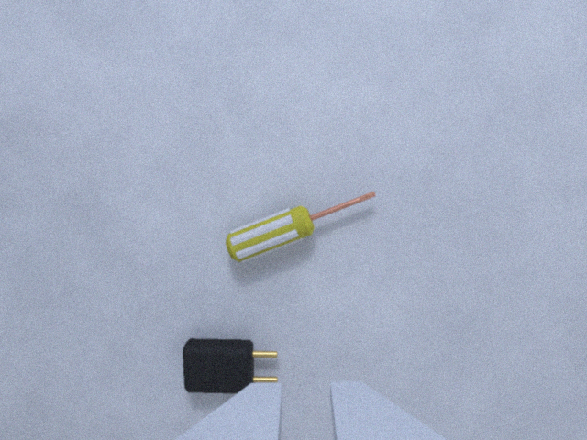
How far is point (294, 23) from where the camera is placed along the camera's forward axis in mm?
298

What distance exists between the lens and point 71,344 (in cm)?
35.3

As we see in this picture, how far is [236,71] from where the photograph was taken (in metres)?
0.306

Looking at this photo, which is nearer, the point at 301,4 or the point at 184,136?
the point at 301,4

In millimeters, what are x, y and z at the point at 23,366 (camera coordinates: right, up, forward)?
(-192, -104, 359)

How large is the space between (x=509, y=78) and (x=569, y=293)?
14.6 centimetres

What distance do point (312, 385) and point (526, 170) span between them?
20.2 cm

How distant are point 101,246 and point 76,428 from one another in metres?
0.143

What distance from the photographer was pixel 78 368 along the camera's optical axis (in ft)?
1.173

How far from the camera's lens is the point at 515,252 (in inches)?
12.80

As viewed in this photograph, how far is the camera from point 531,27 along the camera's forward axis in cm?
29.4

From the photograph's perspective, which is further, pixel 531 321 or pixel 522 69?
pixel 531 321

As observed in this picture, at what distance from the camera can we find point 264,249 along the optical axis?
1.026 feet

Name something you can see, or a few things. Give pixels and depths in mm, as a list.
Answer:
- plug [221,365]: 332 mm
- screwdriver [278,230]: 307 mm

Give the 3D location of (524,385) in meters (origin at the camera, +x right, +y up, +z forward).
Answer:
(0.159, -0.114, 0.347)

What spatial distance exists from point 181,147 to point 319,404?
202mm

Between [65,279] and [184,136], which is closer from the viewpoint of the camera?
[184,136]

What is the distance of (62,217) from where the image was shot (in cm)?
33.2
